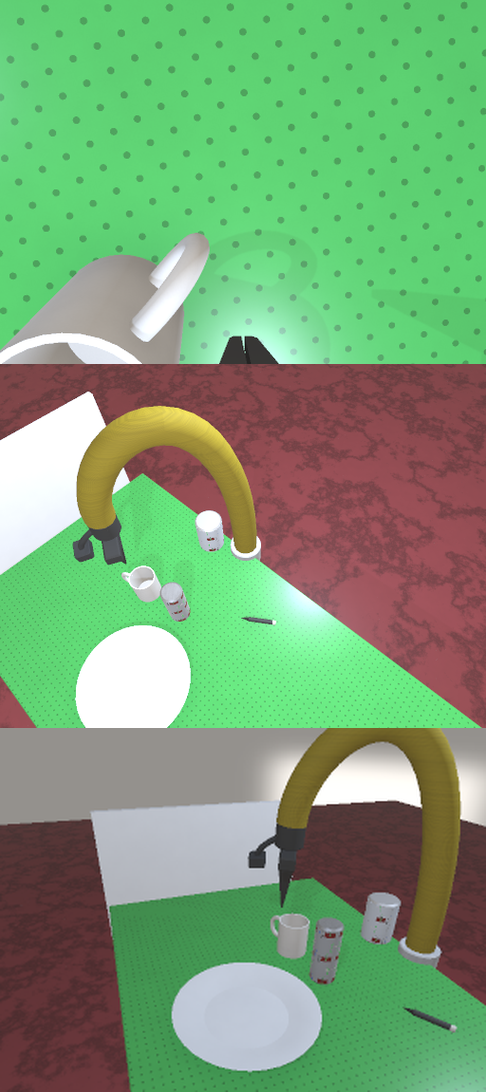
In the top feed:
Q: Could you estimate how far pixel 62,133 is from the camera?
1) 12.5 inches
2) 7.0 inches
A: 2
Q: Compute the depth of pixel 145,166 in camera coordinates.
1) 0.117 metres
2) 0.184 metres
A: 2
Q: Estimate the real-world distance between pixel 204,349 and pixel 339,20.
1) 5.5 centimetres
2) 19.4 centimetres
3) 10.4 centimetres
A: 2
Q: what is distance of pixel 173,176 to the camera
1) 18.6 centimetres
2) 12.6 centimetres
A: 1
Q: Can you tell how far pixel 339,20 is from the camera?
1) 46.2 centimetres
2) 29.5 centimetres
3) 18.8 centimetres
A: 3
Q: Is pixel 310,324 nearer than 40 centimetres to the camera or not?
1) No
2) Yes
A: 2
